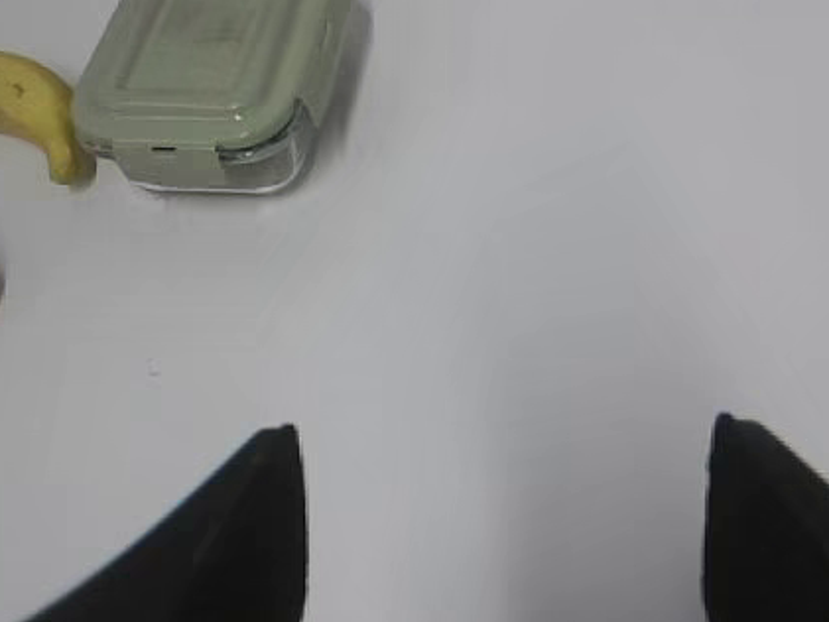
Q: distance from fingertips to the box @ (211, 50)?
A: 13.9 inches.
